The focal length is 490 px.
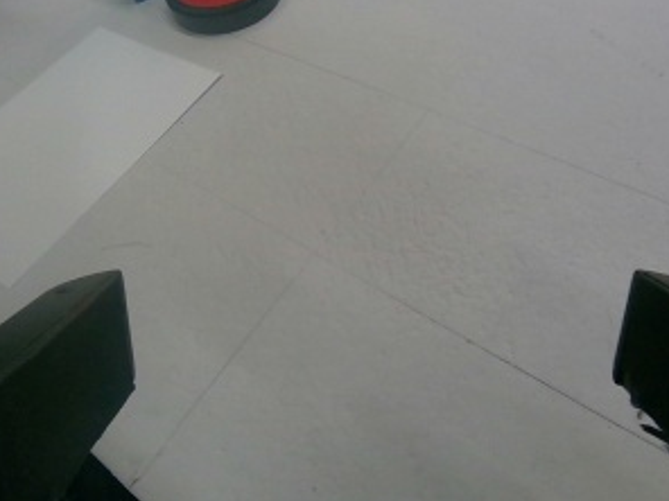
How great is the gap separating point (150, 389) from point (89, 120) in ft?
0.513

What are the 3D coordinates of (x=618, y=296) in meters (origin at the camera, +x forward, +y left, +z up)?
(0.177, -0.102, -0.017)

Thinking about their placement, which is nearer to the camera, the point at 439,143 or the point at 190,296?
the point at 190,296

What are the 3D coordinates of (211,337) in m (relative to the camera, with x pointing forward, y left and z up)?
(0.188, 0.047, -0.033)

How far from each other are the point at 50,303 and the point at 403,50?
0.226 m

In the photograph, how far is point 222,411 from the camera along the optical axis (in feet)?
0.567

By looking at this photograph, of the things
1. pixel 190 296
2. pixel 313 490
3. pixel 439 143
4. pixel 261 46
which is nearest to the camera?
pixel 313 490

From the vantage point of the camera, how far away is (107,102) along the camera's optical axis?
26.3 centimetres

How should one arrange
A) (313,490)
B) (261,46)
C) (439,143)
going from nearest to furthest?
(313,490) → (439,143) → (261,46)

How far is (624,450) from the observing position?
152mm

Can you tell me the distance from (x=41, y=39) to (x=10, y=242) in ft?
0.500

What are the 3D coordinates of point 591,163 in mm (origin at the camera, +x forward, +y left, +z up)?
(207, -108, 37)

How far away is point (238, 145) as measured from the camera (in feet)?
0.775

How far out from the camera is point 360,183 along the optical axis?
0.216 meters

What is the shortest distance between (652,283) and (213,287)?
15.4 cm

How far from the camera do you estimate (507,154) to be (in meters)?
0.215

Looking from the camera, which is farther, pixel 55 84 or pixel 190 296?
pixel 55 84

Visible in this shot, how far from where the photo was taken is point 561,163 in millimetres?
209

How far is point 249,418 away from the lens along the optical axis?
17.0 cm

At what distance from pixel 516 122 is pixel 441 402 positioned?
132 mm

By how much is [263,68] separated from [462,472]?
21.4 cm

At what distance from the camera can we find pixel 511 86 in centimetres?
23.5

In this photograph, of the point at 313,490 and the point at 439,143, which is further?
the point at 439,143
